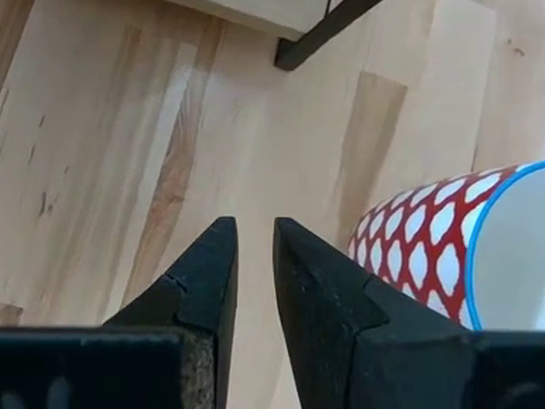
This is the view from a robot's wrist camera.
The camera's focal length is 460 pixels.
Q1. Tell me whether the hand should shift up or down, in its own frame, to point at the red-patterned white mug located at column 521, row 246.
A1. down

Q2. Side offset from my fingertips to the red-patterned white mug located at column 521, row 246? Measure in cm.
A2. right: 12.4cm

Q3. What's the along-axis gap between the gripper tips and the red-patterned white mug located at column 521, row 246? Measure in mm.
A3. 80mm

